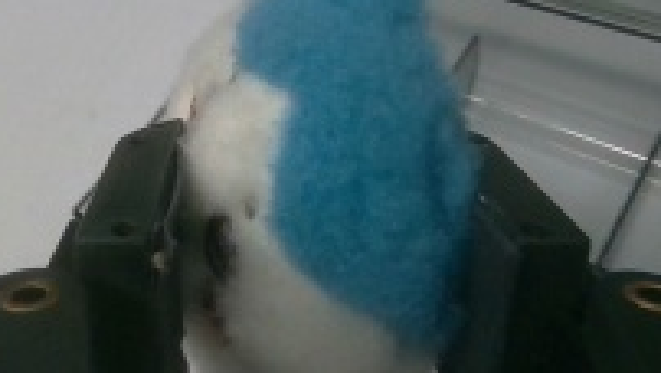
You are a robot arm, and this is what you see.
delta depth the surface at (652, 63) vs the surface at (175, 299)?
A: 13.7 cm B: 73.2 cm C: 41.9 cm D: 23.9 cm
A
Say which is more distant from the camera: the surface at (341, 171) or the surface at (584, 148).
A: the surface at (341, 171) B: the surface at (584, 148)
B
How far away from the viewer does the surface at (260, 53) sit?
A: 8.6 cm B: 82.7 cm C: 18.3 cm D: 38.9 cm
A
Say the depth of the surface at (466, 165).
A: 18.2 cm B: 4.4 cm C: 8.9 cm
C
What distance is the surface at (479, 289) from the camera at?
A: 3.9 cm B: 8.5 cm
B
